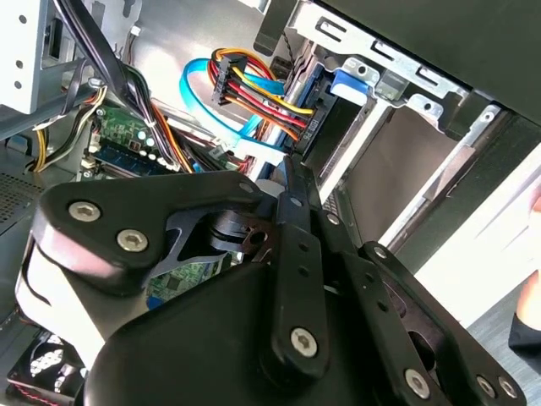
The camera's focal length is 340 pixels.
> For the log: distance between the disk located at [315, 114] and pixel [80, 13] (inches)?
They're about 5.3 inches apart.
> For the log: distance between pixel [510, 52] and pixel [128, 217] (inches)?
They're about 5.9 inches apart.
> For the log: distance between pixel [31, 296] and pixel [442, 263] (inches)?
They're about 16.6 inches apart.
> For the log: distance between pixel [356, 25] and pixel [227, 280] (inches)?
They're about 4.3 inches apart.
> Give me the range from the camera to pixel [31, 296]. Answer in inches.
About 3.1 inches from the camera.
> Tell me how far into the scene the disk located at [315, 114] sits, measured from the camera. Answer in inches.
It's about 6.4 inches away.
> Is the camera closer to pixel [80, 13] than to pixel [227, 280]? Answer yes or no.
No
